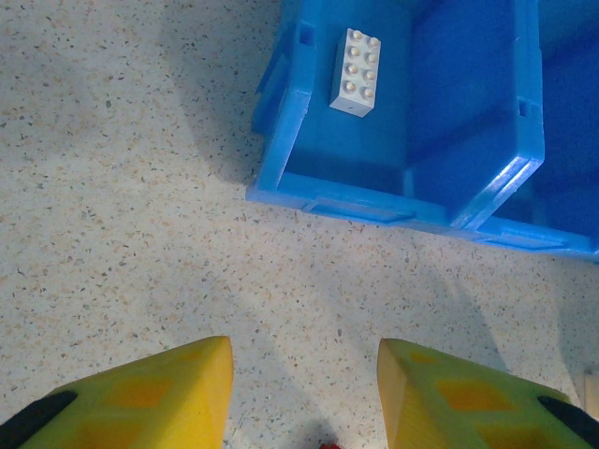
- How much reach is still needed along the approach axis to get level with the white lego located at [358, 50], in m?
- Still 0.259 m.
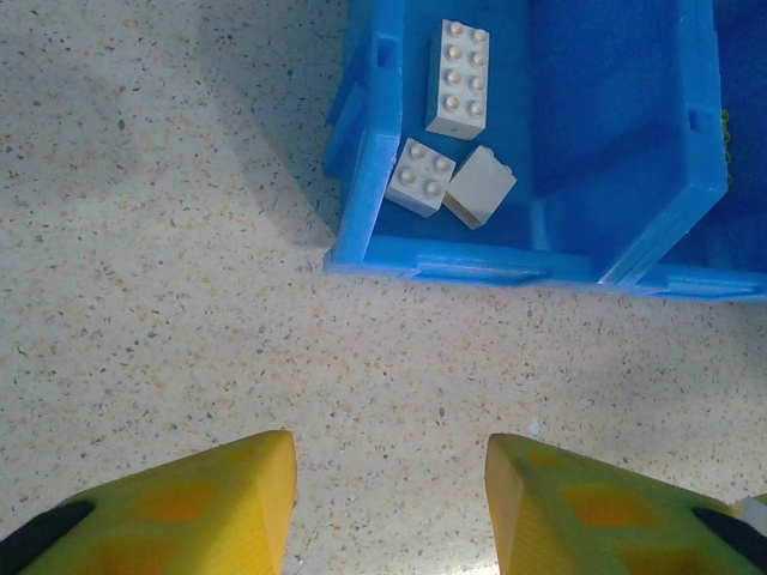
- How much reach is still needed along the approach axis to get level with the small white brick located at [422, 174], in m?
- Still 0.195 m.
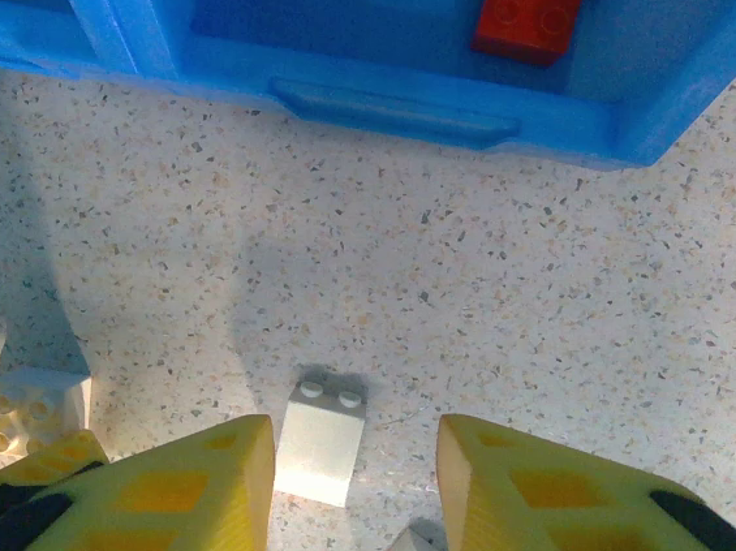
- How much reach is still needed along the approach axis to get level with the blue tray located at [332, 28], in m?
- Still 0.149 m.
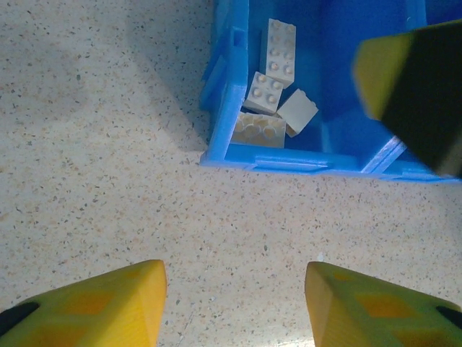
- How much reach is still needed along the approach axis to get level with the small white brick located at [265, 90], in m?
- Still 0.214 m.
